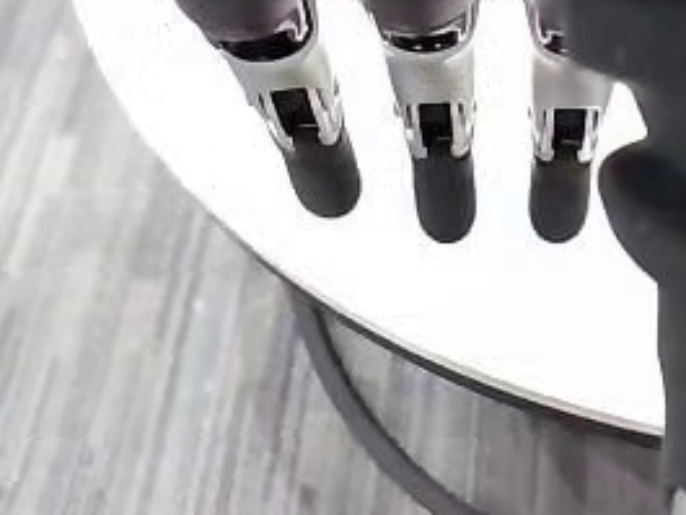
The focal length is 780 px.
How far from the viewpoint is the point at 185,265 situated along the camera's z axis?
0.83 m

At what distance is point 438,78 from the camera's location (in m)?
0.15

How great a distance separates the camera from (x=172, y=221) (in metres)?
0.86

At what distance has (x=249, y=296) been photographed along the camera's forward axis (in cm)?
78.1

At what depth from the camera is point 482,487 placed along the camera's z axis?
1.974ft

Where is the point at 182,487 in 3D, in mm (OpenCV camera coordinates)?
(-134, 194, 678)

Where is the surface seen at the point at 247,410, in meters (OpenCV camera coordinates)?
(-0.083, 0.134, 0.707)

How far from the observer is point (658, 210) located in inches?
2.83

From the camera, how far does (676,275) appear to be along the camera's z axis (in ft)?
0.24

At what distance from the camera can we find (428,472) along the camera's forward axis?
61.9cm

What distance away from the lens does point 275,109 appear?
0.15m

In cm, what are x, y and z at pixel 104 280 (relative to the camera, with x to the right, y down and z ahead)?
(-22.3, 2.9, 84.2)

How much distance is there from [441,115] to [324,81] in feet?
0.08

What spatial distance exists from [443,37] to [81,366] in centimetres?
71.0
